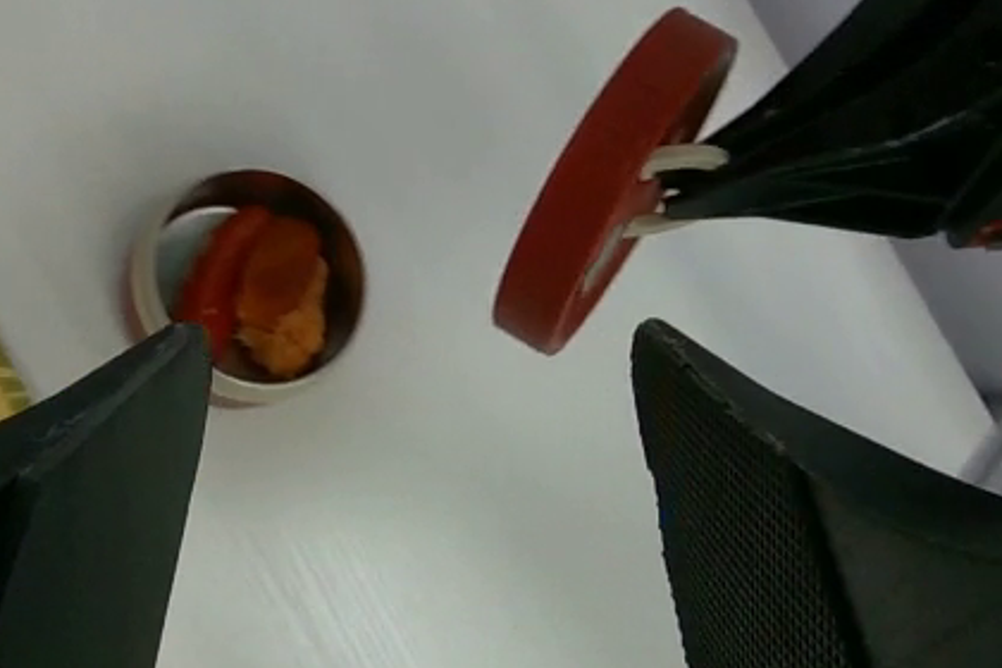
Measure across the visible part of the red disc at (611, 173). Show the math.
Actual size ≈ 10.7 cm
Edges: (520, 337), (699, 19)
Apparent size = √((699 - 520)² + (337 - 19)²) = 365 px
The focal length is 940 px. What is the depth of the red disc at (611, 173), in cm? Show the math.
Distance = focal length · actual size / apparent size = 940 · 10.7 / 365 = 27.6 cm
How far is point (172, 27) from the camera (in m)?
0.52
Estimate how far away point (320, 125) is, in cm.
55.1
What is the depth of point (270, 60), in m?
0.55
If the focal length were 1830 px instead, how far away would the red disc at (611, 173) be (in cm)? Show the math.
Distance = focal length · actual size / apparent size = 1830 · 10.7 / 365 = 53.6 cm
